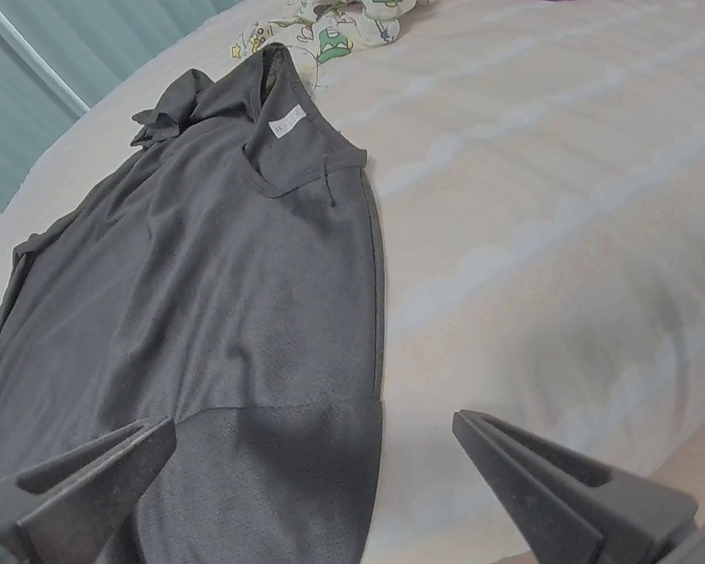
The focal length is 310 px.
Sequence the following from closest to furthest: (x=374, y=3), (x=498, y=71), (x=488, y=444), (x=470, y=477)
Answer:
1. (x=488, y=444)
2. (x=470, y=477)
3. (x=498, y=71)
4. (x=374, y=3)

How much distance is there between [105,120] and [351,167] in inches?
31.96

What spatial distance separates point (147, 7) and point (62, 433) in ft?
5.545

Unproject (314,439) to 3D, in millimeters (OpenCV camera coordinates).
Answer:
(-14, 63, 114)

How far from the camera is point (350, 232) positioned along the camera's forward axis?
159mm

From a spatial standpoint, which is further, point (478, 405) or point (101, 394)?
point (101, 394)

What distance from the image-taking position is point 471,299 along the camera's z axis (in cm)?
13.0

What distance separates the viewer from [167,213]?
0.714 ft

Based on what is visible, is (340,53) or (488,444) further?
(340,53)

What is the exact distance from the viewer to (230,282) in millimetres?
168

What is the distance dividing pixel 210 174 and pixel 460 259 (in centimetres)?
20.8

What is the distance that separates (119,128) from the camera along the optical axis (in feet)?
1.490

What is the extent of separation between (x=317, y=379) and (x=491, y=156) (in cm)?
15.0

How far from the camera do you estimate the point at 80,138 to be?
605mm

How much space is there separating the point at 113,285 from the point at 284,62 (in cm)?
25.2

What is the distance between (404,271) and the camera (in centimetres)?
14.5

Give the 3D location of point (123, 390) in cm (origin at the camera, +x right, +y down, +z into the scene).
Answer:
(-13.7, 6.9, 15.0)

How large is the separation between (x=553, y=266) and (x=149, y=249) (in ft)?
0.842

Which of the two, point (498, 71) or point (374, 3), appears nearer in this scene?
point (498, 71)

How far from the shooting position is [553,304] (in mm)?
119

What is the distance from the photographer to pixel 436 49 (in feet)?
0.766

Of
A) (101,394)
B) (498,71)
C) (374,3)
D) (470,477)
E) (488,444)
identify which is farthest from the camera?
(374,3)

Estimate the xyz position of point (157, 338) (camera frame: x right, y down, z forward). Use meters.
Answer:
(-0.119, 0.037, 0.163)
